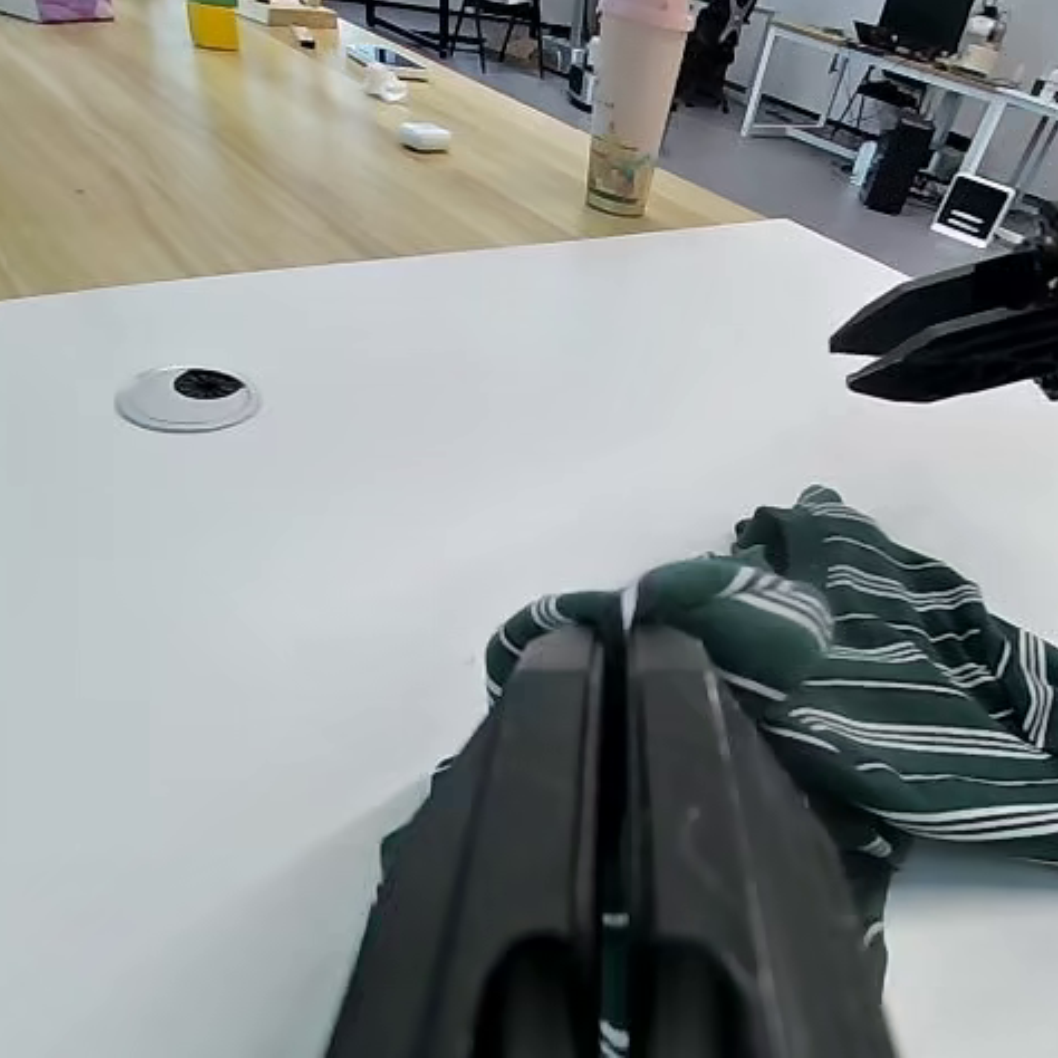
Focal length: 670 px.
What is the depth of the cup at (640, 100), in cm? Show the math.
Real size ≈ 7.3 cm
Edges: (592, 94), (669, 104)
Apparent size = √((669 - 592)² + (104 - 94)²) = 78 px
Depth = focal length × real size / apparent size = 670 × 7.3 / 78 = 62.7 cm
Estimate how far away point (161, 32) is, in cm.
81.9
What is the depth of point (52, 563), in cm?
24.0
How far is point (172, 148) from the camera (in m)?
0.557
